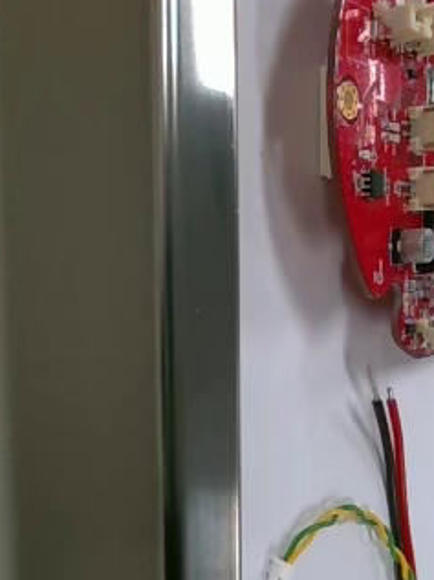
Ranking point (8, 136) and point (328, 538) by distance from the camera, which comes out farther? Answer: point (328, 538)
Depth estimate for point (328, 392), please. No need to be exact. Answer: 14 centimeters
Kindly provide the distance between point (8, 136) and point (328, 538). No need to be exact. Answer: 10 centimeters
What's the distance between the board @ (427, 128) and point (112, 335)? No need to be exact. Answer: 7 centimeters
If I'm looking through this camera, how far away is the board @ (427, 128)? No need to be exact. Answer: 13 centimeters
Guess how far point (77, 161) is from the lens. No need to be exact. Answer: 11 centimeters
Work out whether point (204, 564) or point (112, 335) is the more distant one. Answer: point (112, 335)
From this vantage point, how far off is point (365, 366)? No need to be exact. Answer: 15 centimeters
